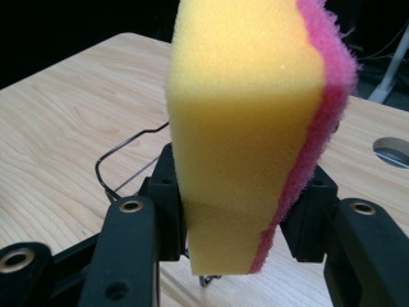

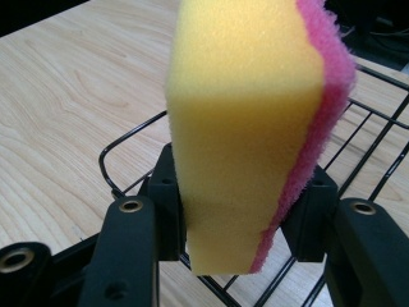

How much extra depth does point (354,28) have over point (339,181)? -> 110.8 cm
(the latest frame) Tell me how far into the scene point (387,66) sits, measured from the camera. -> 140.2 cm
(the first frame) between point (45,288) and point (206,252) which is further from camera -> point (206,252)
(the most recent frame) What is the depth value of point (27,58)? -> 35.6 cm
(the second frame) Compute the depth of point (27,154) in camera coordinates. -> 25.6 cm
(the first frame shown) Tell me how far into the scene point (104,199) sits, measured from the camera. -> 28.8 cm
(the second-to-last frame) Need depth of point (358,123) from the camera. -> 34.5 cm
